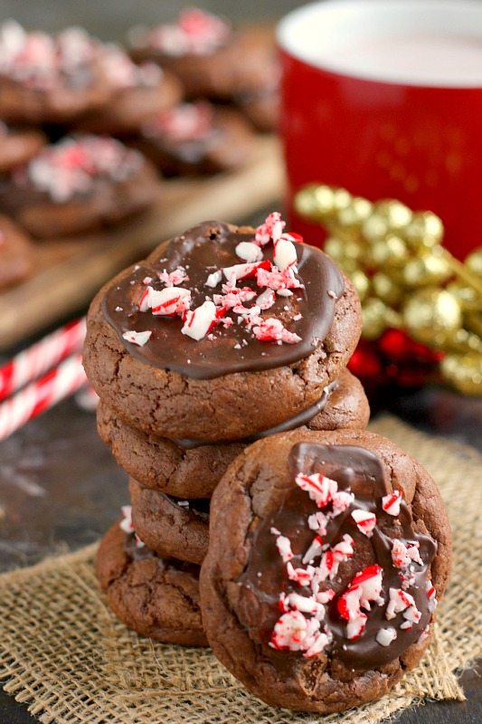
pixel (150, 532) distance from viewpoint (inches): 12.8
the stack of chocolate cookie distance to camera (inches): 11.7
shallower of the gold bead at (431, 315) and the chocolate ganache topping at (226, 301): chocolate ganache topping
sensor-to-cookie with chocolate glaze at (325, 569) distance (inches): 11.7
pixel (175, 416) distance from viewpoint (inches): 11.7
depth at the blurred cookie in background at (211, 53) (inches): 22.4
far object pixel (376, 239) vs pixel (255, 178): pixel (255, 178)
